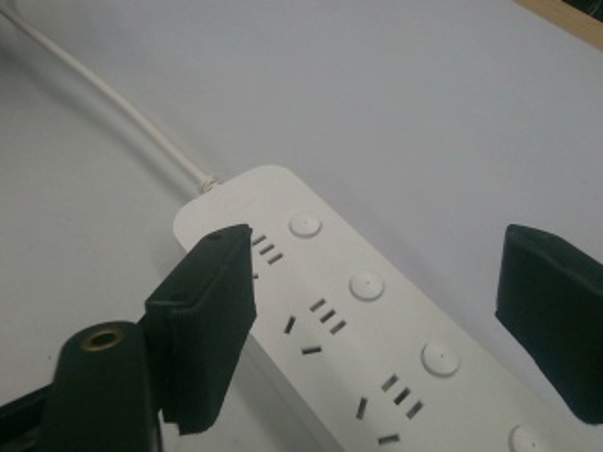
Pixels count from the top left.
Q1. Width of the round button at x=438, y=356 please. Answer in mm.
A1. Probably around 14 mm.

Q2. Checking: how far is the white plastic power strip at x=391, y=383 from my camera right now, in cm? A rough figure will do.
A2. I'd estimate 15 cm.

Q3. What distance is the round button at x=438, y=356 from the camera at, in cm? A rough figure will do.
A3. Looks like 16 cm.

